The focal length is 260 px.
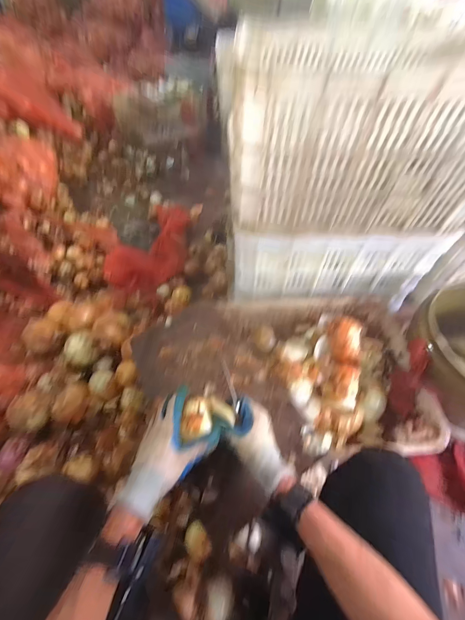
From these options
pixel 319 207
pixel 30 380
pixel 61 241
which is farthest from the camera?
pixel 61 241

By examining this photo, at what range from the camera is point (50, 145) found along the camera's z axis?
1.501m

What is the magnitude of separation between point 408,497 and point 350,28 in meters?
1.980

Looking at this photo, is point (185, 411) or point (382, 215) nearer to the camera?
point (185, 411)

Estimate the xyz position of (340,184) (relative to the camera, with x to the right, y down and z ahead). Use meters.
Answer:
(0.207, -0.241, 0.505)

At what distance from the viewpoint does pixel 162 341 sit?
59.6cm

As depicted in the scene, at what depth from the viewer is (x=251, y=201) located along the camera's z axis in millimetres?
538

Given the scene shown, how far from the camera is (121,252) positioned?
3.465 ft

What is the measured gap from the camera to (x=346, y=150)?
456mm

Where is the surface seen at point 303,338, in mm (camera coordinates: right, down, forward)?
(185, 73, 685)

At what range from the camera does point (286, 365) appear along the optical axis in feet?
2.025

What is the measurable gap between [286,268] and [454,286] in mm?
523

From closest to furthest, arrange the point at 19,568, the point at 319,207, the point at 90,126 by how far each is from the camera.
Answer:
the point at 19,568 → the point at 319,207 → the point at 90,126

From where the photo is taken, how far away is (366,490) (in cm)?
39.4

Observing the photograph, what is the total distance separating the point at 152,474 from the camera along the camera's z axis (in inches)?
13.57

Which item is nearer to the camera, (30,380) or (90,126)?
(30,380)

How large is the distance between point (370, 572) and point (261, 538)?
0.448 metres

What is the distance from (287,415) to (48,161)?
5.128ft

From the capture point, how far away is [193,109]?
1.552 m

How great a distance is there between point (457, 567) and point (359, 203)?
2.810 ft

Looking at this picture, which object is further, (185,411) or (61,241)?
(61,241)

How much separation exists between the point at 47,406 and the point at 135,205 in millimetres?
1091

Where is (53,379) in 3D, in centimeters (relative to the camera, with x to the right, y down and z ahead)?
(-48.6, 18.8, 71.6)
